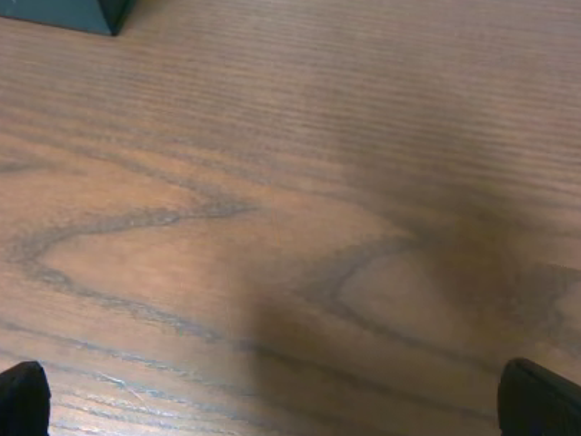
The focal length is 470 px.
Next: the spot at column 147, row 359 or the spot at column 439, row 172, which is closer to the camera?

The spot at column 147, row 359

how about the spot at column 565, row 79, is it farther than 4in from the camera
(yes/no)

Yes

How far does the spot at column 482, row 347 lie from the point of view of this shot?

8.0in

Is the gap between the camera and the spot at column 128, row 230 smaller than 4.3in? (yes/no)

No

